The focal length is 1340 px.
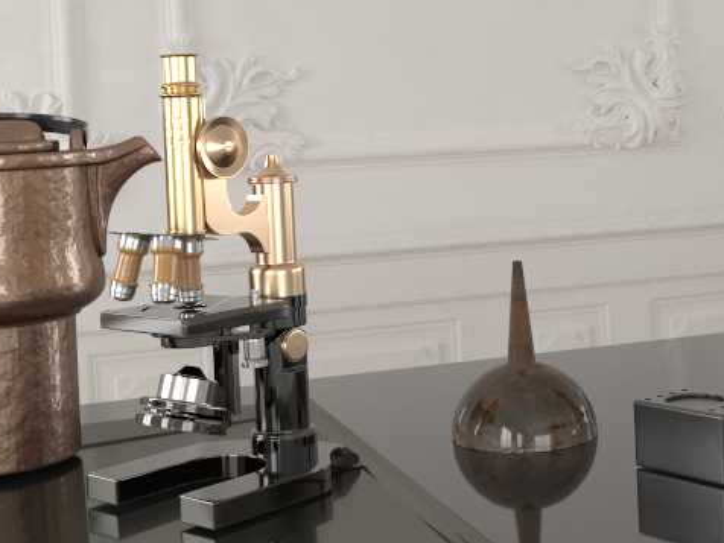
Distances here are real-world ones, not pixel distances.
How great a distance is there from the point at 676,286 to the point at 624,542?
130 inches

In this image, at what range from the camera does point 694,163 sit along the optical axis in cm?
395

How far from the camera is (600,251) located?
12.7ft

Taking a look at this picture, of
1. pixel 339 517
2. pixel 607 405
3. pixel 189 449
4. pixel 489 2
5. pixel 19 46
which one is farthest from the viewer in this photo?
pixel 489 2

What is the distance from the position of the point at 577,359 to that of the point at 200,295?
53cm

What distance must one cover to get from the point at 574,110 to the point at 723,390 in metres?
2.77

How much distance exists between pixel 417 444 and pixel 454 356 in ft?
9.16

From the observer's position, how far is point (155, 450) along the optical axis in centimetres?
107

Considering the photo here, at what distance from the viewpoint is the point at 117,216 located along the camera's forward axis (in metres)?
3.53

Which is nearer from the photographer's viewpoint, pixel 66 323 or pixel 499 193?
pixel 66 323

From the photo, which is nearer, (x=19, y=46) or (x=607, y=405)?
(x=607, y=405)

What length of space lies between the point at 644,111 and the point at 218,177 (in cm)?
313

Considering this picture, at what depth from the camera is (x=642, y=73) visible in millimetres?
3849

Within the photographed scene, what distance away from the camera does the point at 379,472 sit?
94 cm

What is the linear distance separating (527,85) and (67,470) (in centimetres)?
292

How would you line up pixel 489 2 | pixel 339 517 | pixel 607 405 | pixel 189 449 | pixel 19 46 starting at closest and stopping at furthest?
pixel 339 517, pixel 189 449, pixel 607 405, pixel 19 46, pixel 489 2

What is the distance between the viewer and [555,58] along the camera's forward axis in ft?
12.5

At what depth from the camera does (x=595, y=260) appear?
152 inches

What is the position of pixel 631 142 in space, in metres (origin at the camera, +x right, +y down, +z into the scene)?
(0.79, -0.37, 3.86)

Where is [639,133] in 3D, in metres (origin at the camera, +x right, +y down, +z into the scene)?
(0.81, -0.40, 3.85)

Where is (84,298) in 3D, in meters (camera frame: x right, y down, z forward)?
(-0.20, 0.02, 1.03)

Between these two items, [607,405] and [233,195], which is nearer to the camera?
[607,405]

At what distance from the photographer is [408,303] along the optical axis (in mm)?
3739
